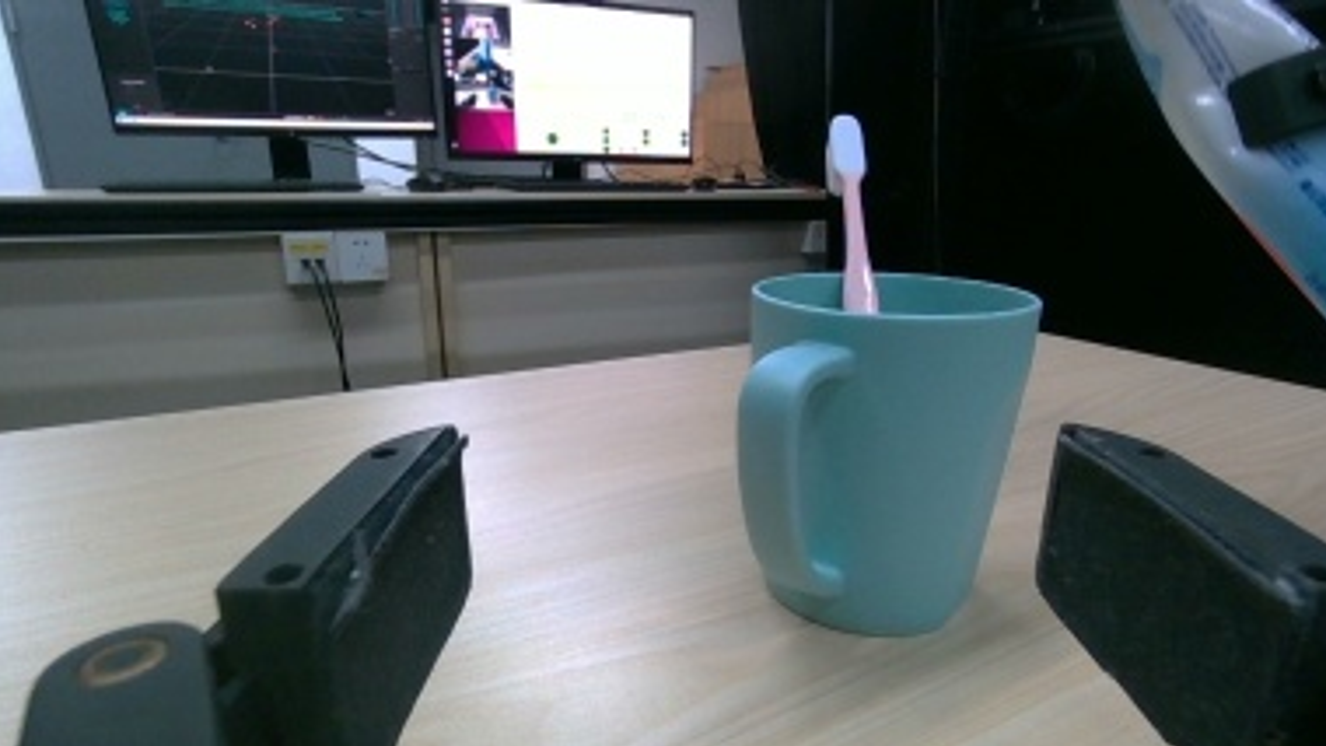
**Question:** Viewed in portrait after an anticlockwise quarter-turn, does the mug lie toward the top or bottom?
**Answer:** top

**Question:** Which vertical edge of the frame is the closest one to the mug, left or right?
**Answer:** right

